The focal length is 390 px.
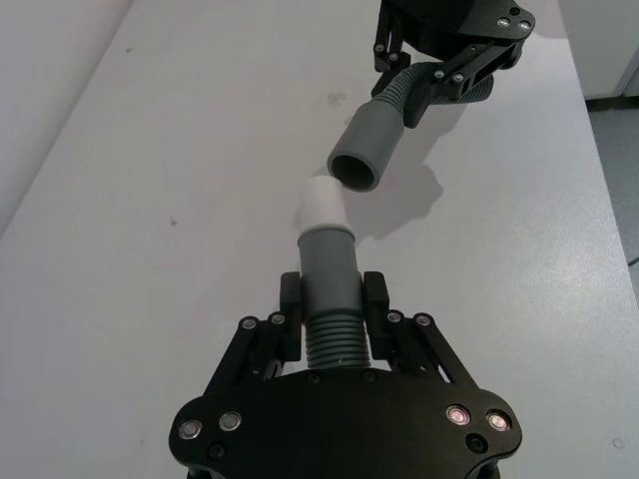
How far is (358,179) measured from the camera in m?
0.20

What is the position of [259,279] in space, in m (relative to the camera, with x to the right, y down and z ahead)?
(-0.038, 0.025, 0.253)

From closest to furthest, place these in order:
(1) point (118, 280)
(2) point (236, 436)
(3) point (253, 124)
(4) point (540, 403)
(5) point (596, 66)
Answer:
(2) point (236, 436)
(4) point (540, 403)
(1) point (118, 280)
(3) point (253, 124)
(5) point (596, 66)

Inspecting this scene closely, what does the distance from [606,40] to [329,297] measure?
136.6cm

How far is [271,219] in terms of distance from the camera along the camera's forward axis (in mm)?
282

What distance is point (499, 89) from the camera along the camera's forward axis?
0.36m

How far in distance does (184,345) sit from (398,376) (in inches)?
6.08

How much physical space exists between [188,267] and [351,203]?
123mm

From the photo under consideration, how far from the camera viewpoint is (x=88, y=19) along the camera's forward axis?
434 mm

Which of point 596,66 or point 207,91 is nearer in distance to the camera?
point 207,91

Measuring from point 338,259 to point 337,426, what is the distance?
6.9 centimetres

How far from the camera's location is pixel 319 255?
155 millimetres

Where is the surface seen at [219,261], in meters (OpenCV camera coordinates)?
(-0.066, 0.014, 0.263)

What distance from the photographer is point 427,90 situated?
19.6 cm

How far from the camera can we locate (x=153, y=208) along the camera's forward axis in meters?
0.29

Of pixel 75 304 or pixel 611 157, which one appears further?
pixel 611 157

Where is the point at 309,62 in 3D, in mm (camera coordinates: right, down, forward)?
(-10, -183, 400)

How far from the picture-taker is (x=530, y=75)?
1.219 feet

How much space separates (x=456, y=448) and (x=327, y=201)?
10.4cm

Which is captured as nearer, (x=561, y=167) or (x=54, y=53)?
(x=561, y=167)

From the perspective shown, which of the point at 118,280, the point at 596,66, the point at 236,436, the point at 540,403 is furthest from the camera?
the point at 596,66

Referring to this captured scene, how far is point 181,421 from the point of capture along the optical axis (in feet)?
0.33

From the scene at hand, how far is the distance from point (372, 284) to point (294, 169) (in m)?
0.18
